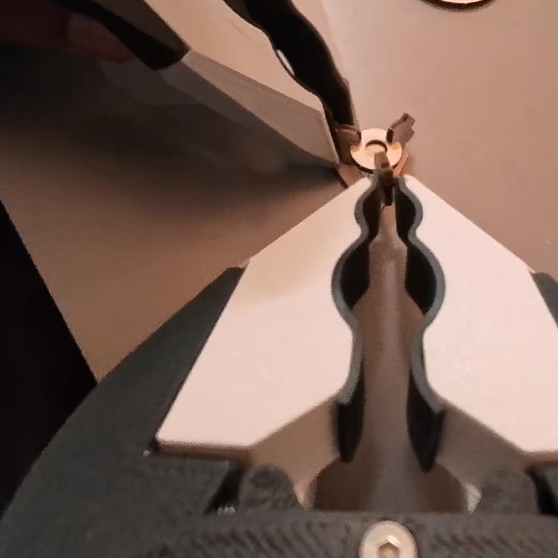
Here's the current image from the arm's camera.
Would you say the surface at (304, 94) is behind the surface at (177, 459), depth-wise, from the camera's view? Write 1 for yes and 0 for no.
1
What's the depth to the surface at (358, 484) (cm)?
14.7 cm, roughly.
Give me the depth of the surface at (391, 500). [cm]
About 14.6 cm.
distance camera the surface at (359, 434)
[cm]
Roughly 8.0 cm.
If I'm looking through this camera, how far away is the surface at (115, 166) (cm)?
It's 17.5 cm away.
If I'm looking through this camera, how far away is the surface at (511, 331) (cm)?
The depth is 7.6 cm.
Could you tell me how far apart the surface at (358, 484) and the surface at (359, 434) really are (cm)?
Close to 7.7 cm.
